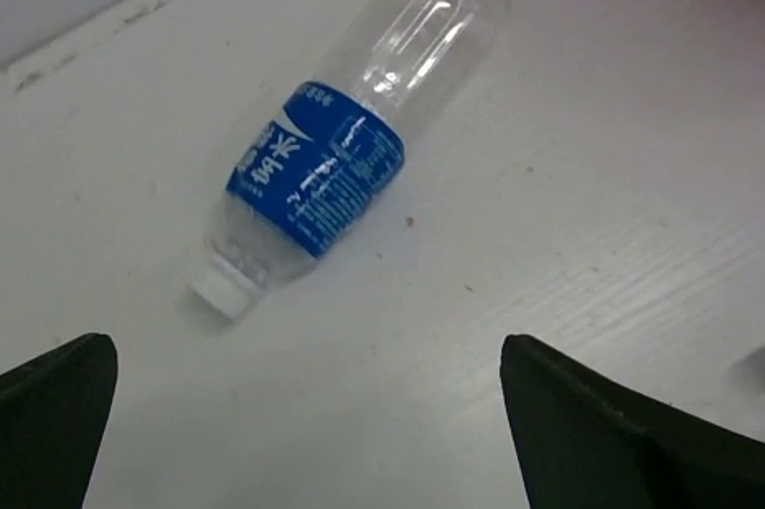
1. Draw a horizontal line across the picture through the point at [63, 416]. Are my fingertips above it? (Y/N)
Y
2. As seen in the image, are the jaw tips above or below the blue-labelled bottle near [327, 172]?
below
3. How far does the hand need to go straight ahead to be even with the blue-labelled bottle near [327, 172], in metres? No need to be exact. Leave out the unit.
0.14
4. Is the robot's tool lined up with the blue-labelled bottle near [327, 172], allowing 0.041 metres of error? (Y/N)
N
